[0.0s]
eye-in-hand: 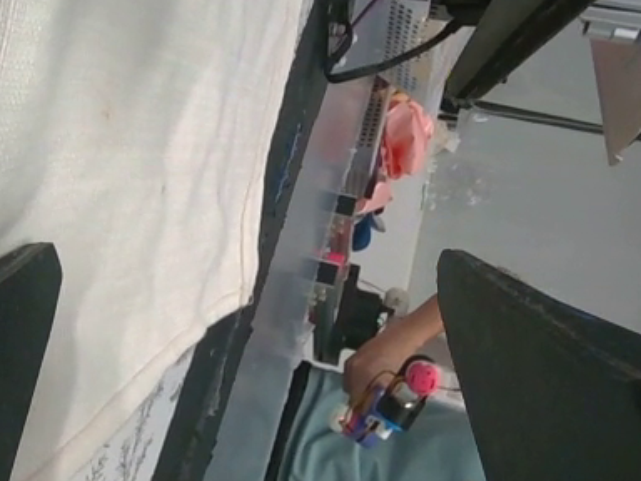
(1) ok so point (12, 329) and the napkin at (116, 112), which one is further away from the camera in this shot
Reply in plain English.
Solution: The napkin at (116, 112) is the more distant one.
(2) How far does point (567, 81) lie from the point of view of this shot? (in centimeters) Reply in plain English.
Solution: Looks like 318.3 cm.
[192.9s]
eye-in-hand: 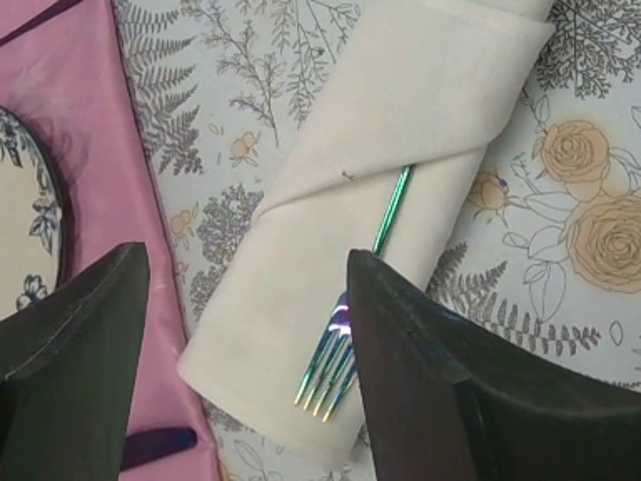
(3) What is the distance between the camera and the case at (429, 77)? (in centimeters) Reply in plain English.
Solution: I'd say 27.8 cm.
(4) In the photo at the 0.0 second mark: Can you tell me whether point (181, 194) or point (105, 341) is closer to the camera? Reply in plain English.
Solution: Going with point (105, 341).
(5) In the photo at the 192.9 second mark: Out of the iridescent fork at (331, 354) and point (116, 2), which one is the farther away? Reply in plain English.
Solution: My answer is point (116, 2).
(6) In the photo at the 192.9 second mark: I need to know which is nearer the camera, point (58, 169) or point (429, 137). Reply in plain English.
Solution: point (429, 137)
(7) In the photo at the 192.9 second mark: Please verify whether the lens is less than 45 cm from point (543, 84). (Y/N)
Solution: Y.
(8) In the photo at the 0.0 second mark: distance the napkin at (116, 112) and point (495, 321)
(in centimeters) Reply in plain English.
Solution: I get 10.6 cm.
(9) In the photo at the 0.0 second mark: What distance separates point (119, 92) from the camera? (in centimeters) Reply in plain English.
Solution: Roughly 16.3 cm.
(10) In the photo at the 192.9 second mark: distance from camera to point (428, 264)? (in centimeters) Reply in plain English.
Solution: Depth: 29.5 cm.
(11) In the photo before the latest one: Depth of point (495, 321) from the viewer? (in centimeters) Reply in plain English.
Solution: Maybe 12.0 cm.
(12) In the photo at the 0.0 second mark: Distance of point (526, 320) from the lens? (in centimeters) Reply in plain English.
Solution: 10.7 cm, roughly.
